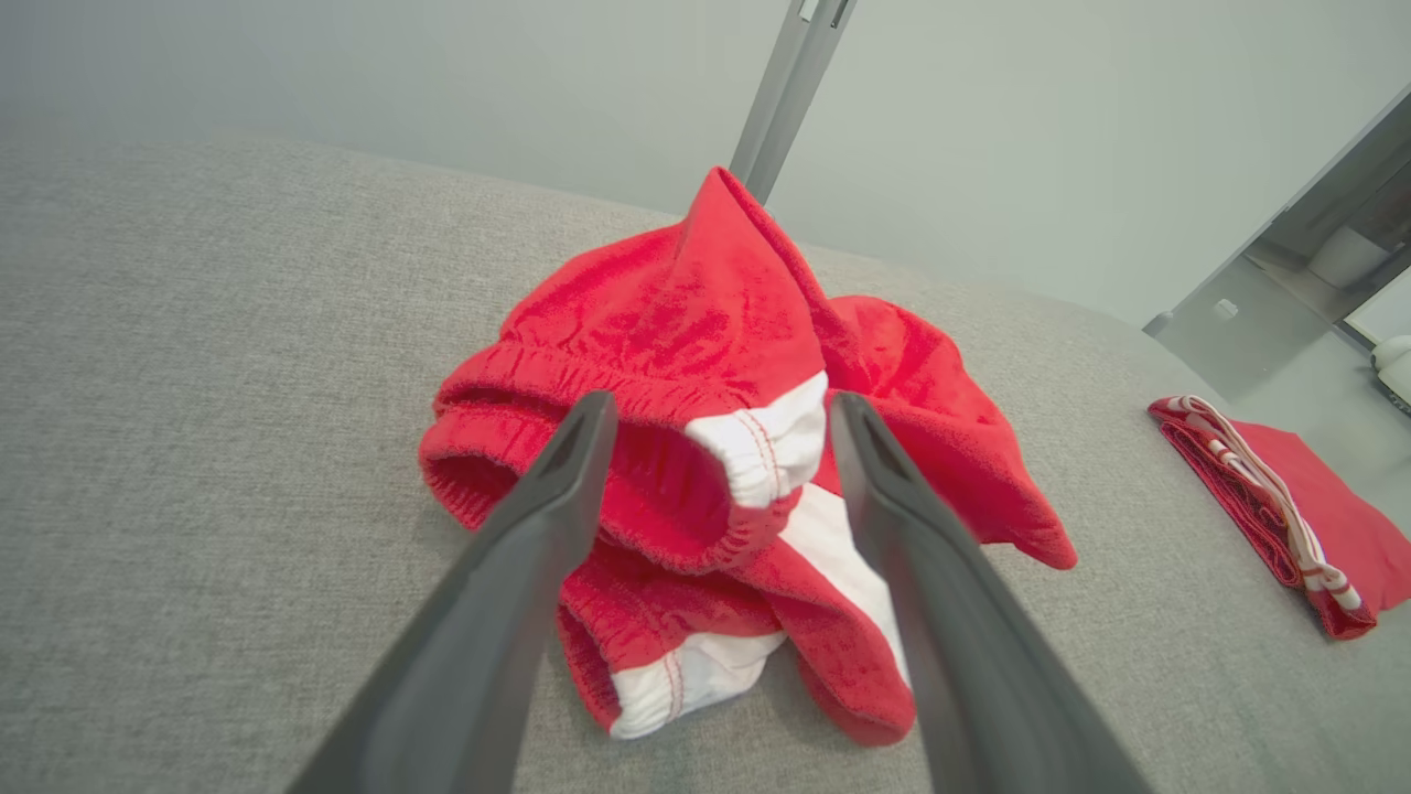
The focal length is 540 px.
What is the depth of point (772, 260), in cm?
16.5
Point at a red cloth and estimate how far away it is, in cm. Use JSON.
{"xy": [684, 318], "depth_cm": 14.8}
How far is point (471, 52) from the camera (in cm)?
52.8
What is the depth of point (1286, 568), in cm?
30.8
